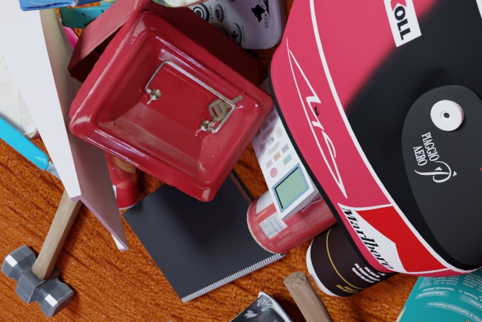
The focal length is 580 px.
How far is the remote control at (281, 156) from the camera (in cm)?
56.7
